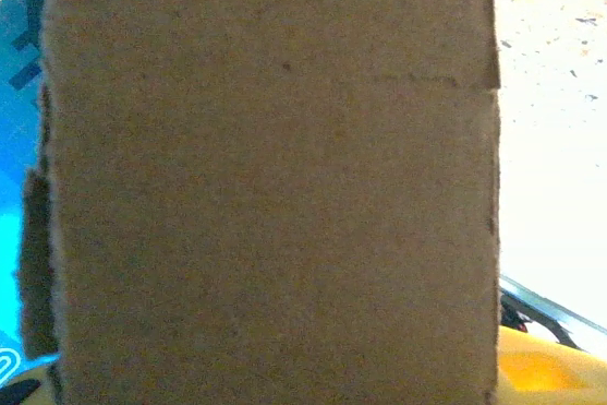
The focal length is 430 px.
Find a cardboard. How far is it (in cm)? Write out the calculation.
Pixel: (274, 76)
Opposite edges: (50, 168), (496, 168)
Apparent size = 496 − 50 = 446 px
True size ≈ 5.6 cm
Depth = focal length × true size / apparent size = 430 × 5.6 / 446 = 5.4 cm
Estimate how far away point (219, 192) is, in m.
0.05
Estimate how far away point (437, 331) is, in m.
0.05
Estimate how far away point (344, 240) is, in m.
0.05
